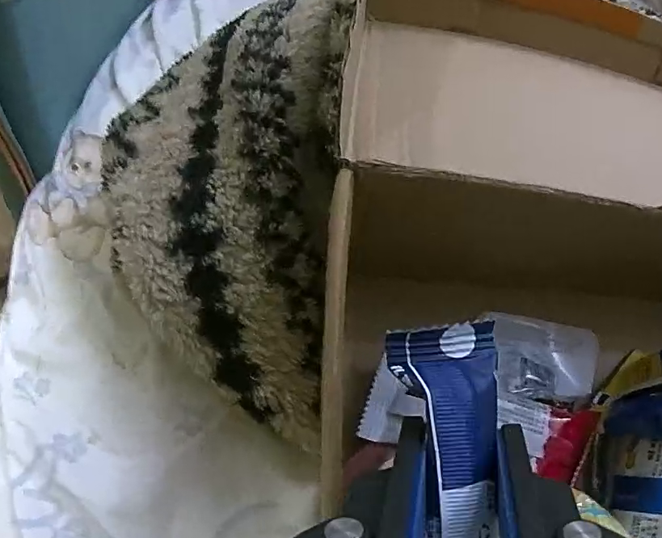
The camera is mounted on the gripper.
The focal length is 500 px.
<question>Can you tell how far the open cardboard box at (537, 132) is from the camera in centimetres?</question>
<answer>18.9cm</answer>
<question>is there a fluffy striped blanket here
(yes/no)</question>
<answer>yes</answer>
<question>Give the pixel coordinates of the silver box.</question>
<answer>I can't find the silver box in this picture.</answer>
